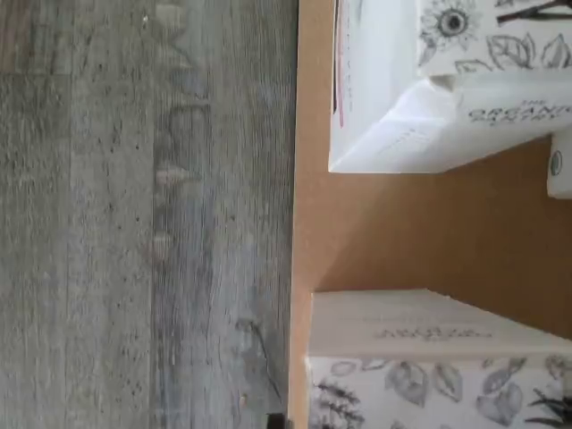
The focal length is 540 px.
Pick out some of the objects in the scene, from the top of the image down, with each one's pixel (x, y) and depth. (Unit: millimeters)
- white floral box: [456, 37], 124 mm
- brown cardboard sheet: [488, 234], 308 mm

